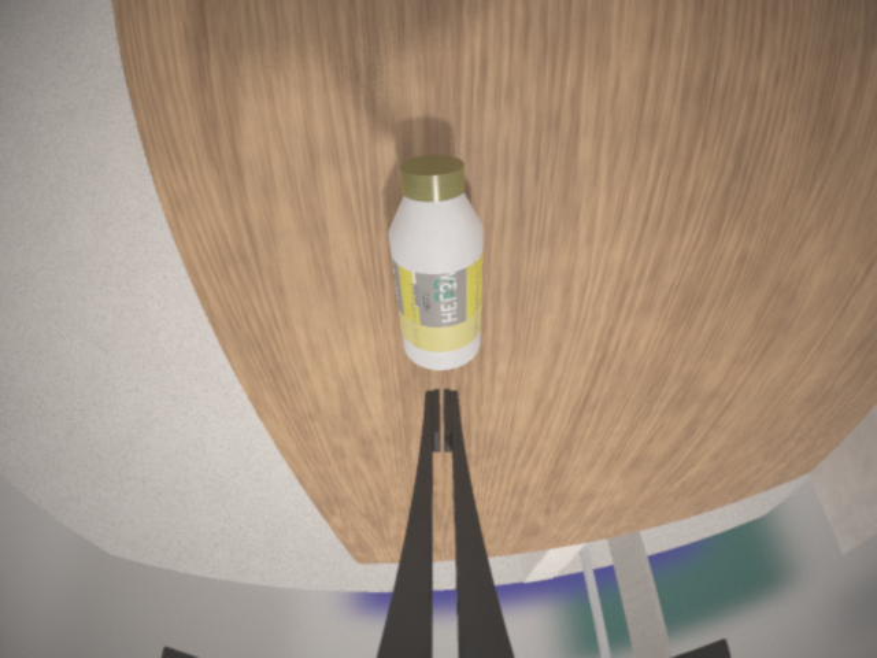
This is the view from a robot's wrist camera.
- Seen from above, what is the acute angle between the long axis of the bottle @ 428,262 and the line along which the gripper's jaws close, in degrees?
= 88
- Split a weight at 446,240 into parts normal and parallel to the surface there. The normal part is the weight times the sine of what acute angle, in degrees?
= 62
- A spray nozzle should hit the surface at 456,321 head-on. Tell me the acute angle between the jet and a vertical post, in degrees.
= 20
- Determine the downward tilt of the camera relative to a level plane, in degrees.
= 48
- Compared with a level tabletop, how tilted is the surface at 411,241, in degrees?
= 42
